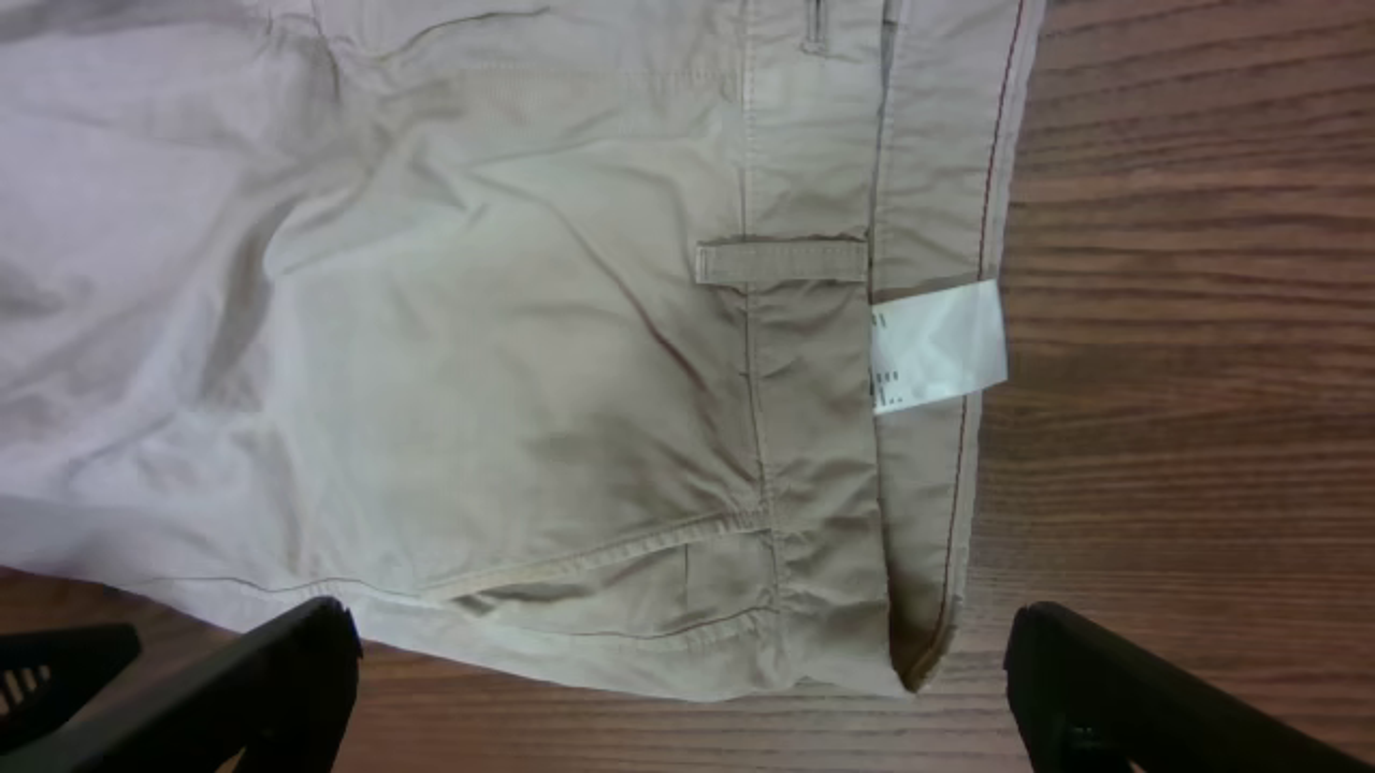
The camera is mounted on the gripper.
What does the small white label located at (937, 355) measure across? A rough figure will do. 4 cm
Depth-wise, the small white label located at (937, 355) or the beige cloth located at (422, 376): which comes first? The small white label
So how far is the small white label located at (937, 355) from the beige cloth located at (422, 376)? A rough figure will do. 20 cm
